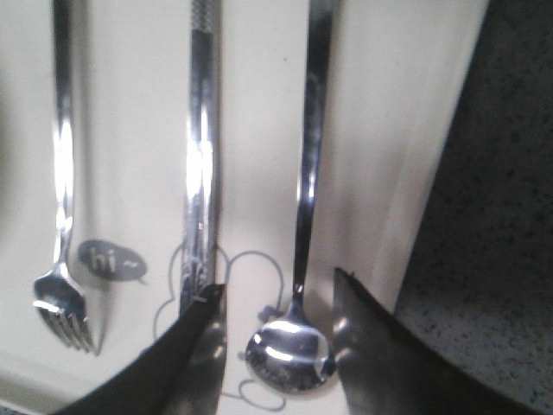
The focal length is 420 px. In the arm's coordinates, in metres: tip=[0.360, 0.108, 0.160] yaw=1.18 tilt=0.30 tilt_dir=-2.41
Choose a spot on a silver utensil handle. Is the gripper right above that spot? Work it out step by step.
Silver utensil handle: pixel (202, 147)
Where the gripper would land: (316, 254)
Offset right in the picture ≈ -0.042 m
Offset up in the picture ≈ 0.041 m
Picture right, in the arm's axes = (cos(yaw), sin(yaw)) = (cos(1.18), sin(1.18)) = (0.381, 0.925)
Picture up, in the arm's axes = (-sin(yaw), cos(yaw)) = (-0.925, 0.381)
Move = offset right · picture right + offset up · picture up = -0.042 · (0.381, 0.925) + 0.041 · (-0.925, 0.381) = (-0.054, -0.023) m
New position = tip + move = (0.360, 0.108) + (-0.054, -0.023) = (0.306, 0.085) m
Length of the move = √((-0.054)² + (-0.023)²) = 0.059 m
Lined up (within 0.02 m)? 0.059 ≥ 0.02, so no
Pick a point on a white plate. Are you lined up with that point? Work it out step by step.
White plate: pixel (402, 52)
Where the gripper would land: (316, 254)
Offset right in the picture ≈ 0.028 m
Offset up in the picture ≈ 0.071 m
Picture right, in the arm's axes = (cos(yaw), sin(yaw)) = (cos(1.18), sin(1.18)) = (0.381, 0.925)
Picture up, in the arm's axes = (-sin(yaw), cos(yaw)) = (-0.925, 0.381)
Move = offset right · picture right + offset up · picture up = 0.028 · (0.381, 0.925) + 0.071 · (-0.925, 0.381) = (-0.055, 0.053) m
New position = tip + move = (0.360, 0.108) + (-0.055, 0.053) = (0.305, 0.161) m
Length of the move = √((-0.055)² + 0.053²) = 0.076 m
Lined up (within 0.02 m)? 0.076 ≥ 0.02, so no
